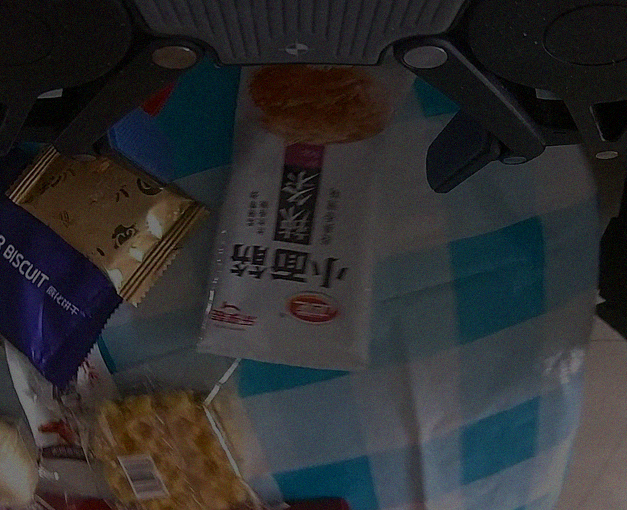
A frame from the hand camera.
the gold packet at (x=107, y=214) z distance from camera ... 16 cm
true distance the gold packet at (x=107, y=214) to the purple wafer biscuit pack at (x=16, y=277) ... 5 cm
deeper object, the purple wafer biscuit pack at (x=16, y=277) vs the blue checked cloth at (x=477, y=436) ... the blue checked cloth
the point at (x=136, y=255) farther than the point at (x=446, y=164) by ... 5 cm
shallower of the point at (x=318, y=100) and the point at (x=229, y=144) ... the point at (x=318, y=100)
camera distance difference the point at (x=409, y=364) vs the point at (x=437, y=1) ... 15 cm
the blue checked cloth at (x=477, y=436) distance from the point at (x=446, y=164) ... 17 cm
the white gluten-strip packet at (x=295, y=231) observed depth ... 16 cm
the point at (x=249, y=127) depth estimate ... 15 cm
